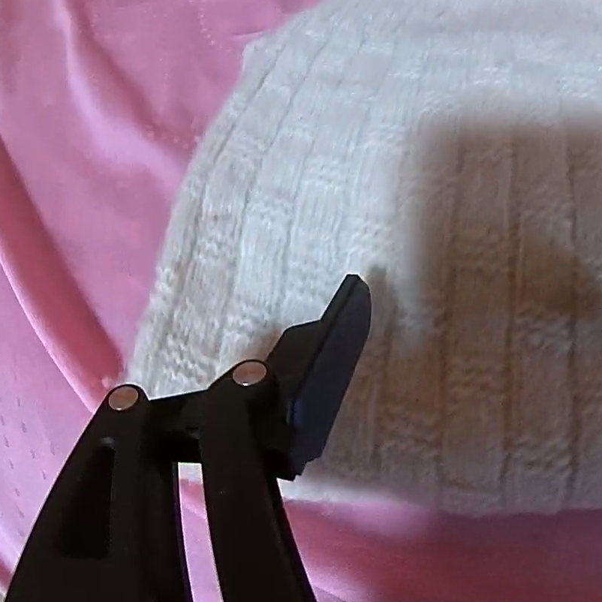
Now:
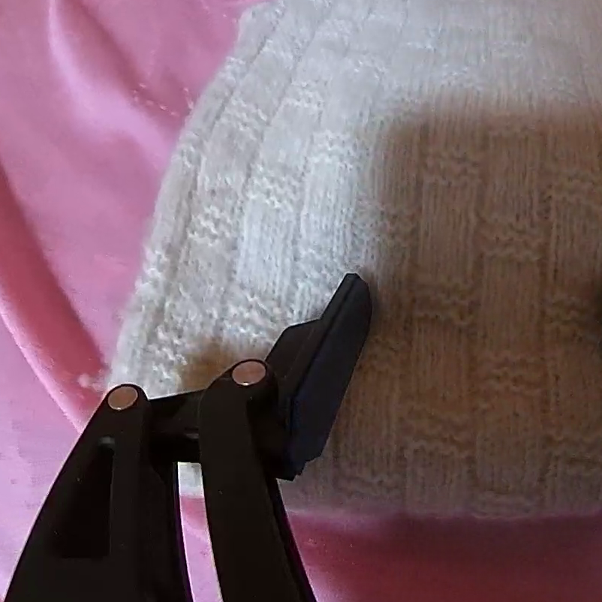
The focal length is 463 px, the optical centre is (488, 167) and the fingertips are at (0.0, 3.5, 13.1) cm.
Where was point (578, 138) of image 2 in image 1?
[549, 158]
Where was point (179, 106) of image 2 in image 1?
[188, 139]
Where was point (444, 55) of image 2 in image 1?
[428, 83]
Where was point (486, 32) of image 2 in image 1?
[469, 59]
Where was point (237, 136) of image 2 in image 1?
[238, 166]
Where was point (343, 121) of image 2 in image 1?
[333, 148]
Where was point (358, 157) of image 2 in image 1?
[344, 180]
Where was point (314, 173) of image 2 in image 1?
[305, 195]
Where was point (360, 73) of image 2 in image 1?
[351, 103]
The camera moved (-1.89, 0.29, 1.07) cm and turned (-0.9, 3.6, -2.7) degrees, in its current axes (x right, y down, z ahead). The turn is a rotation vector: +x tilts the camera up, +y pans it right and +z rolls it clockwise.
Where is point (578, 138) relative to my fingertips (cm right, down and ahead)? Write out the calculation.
Same point in image 1: (549, 158)
Lens distortion: small
With the camera's turn undone = (549, 158) rotated by (0.9, -3.6, 2.7) degrees = (520, 153)
Disparity in x = 520 - 578 = -58 px
Pixels from centre = 520 - 488 = 32 px
Depth = (focal length · move right - pixels from centre · move ahead) / disparity = (463 · (-1.89) - 32 · 1.07) / (-58) = (-875.07 - 34.24) / (-58) = -909.31 / (-58) = 15.7 cm
Right of the camera = (x - centre x) · depth / focal length = (578 - 488) · 15.7 / 463 = 3.1 cm
Down from the camera = (y - centre y) · depth / focal length = (138 - 167) · 15.7 / 463 = -1.0 cm
Offset = (right, down, depth) - fingertips = (3.1, -1.0, 15.7) - (0.0, 3.5, 13.1) = (3.1, -4.5, 2.6) cm
Between the fingers? no
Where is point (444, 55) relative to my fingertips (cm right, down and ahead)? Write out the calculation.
Same point in image 1: (428, 83)
Lens distortion: small
With the camera's turn undone = (428, 83) rotated by (0.9, -3.6, 2.7) degrees = (402, 71)
Disparity in x = 402 - 444 = -42 px
Pixels from centre = 402 - 488 = -86 px
Depth = (focal length · move right - pixels from centre · move ahead) / disparity = (463 · (-1.89) - (-86) · 1.07) / (-42) = (-875.07 - (-92.02)) / (-42) = -783.05 / (-42) = 18.6 cm
Right of the camera = (x - centre x) · depth / focal length = (444 - 488) · 18.6 / 463 = -1.8 cm
Down from the camera = (y - centre y) · depth / focal length = (55 - 167) · 18.6 / 463 = -4.5 cm
Offset = (right, down, depth) - fingertips = (-1.8, -4.5, 18.6) - (0.0, 3.5, 13.1) = (-1.8, -8.0, 5.5) cm
Between the fingers? no
